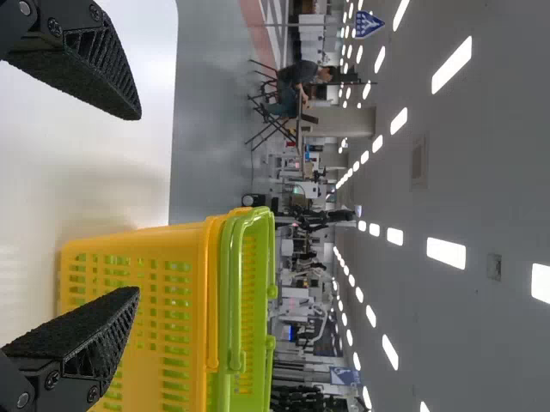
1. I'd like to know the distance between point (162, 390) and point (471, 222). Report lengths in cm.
They're about 406.2 centimeters apart.
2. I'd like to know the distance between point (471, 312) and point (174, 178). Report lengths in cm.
They're about 334.5 centimeters apart.
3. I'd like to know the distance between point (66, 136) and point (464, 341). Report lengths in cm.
They're about 437.9 centimeters apart.
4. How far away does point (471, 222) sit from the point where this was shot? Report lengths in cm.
369.1 centimeters from the camera.
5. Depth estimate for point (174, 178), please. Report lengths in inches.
Approximately 94.3 inches.
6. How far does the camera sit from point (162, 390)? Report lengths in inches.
It's roughly 12.9 inches from the lens.
